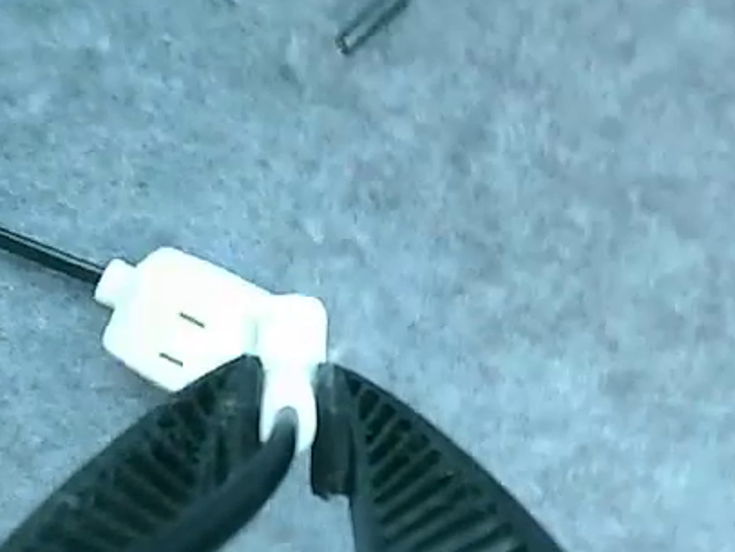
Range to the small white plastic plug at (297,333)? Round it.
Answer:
14 centimeters
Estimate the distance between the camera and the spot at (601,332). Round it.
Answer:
21 centimeters
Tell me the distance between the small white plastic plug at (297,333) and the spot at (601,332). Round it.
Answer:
10 centimeters
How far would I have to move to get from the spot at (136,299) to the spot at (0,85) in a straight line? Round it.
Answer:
7 centimeters
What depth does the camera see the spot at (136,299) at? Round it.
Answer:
19 centimeters
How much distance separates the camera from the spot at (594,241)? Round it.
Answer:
21 centimeters
